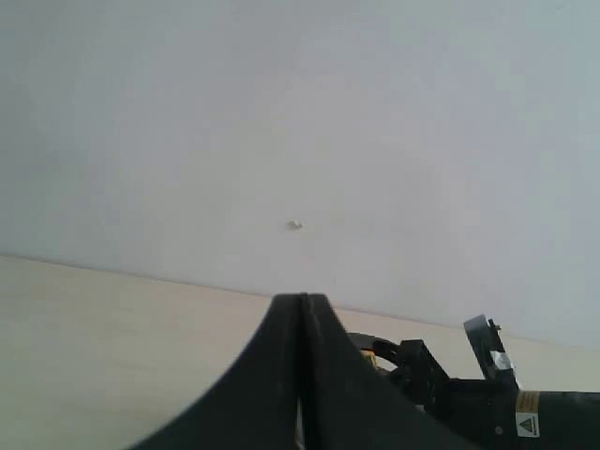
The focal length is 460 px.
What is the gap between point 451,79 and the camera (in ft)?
2.12

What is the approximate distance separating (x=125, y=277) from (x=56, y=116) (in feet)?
0.79

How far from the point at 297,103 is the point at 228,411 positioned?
23.29 inches

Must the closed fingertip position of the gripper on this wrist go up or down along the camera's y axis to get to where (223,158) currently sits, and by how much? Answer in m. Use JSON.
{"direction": "up", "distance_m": 0.096}

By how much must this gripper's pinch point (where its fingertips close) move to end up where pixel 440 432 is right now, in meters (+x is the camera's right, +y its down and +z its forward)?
(0.017, -0.001, -0.057)

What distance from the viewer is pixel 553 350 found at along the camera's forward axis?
814mm

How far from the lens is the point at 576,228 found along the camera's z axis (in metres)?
0.75

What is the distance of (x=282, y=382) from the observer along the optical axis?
0.251 ft

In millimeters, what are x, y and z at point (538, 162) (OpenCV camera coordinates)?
(363, -63, 704)

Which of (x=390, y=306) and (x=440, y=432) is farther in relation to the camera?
(x=390, y=306)

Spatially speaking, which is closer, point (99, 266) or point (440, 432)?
point (440, 432)

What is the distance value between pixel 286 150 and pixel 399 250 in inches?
9.68

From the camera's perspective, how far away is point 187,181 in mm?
657

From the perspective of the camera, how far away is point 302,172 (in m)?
0.67

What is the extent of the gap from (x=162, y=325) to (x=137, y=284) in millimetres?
112

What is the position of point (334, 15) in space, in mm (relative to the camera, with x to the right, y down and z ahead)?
(46, -244, 600)

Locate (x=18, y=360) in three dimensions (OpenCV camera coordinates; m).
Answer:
(-0.274, 0.153, 0.456)

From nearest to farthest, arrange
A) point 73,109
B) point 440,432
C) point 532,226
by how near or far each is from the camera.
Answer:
point 440,432 → point 73,109 → point 532,226

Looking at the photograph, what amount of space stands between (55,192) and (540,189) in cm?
71.4

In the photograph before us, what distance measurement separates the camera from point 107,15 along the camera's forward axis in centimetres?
57.4

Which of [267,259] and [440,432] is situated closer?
[440,432]

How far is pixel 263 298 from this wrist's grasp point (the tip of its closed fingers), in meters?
0.62

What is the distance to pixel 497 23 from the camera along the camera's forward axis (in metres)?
0.63

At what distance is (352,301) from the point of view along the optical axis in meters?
0.76

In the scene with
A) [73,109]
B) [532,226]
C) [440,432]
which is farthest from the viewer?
[532,226]

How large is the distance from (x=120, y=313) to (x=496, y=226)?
0.57 meters

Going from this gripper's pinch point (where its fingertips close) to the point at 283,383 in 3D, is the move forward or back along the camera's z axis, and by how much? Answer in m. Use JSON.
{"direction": "back", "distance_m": 0.044}
